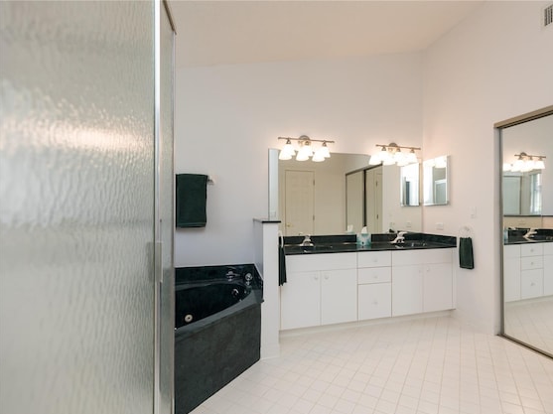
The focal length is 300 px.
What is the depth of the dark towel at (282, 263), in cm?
257.2
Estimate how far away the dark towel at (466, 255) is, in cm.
307.4
